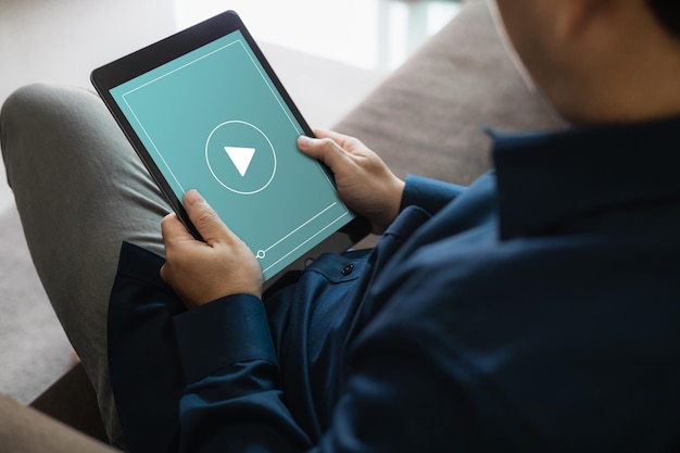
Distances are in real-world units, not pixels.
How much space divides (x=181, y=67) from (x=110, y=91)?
9 centimetres

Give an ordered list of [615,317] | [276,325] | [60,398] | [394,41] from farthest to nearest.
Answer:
[394,41] → [60,398] → [276,325] → [615,317]

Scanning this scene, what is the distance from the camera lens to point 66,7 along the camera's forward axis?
2.32m

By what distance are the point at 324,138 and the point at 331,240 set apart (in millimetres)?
125

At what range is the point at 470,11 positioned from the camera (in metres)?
1.50

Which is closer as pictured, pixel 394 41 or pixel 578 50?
pixel 578 50

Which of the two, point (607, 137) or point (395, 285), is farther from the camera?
point (395, 285)

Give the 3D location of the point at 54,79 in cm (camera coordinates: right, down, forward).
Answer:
(-74, -38, 200)

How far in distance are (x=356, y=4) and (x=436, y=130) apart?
1.41 meters

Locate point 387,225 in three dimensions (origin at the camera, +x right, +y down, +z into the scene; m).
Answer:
(0.06, 0.00, 0.92)

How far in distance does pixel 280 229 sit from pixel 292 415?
213 millimetres

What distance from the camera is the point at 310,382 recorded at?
0.73m

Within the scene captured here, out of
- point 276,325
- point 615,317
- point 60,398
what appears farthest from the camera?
point 60,398

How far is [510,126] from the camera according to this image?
3.97 feet

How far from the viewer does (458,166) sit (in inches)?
45.2

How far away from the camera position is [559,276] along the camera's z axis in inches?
17.3

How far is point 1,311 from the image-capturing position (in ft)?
4.52

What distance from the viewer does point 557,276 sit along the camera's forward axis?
1.44 ft

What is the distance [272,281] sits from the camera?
2.73ft

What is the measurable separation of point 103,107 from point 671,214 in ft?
2.51

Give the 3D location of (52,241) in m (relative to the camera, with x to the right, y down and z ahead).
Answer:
(-0.32, 0.02, 0.87)

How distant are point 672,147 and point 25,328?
1195mm

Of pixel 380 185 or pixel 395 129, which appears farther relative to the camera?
pixel 395 129
